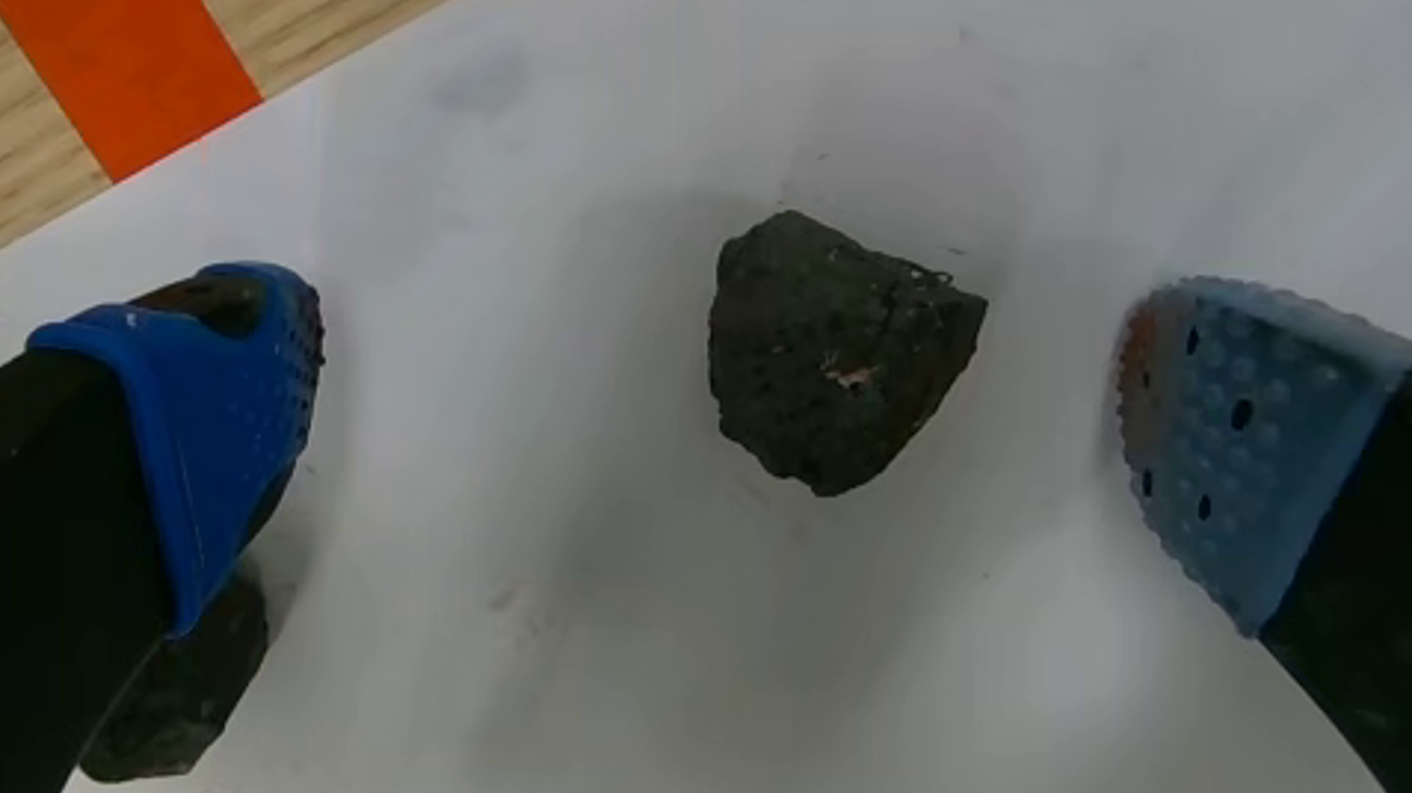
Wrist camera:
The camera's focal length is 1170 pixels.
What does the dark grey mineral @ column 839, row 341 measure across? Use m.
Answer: The dark grey mineral @ column 839, row 341: about 0.023 m.
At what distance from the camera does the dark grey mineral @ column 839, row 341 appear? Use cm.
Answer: It's about 10.1 cm away.
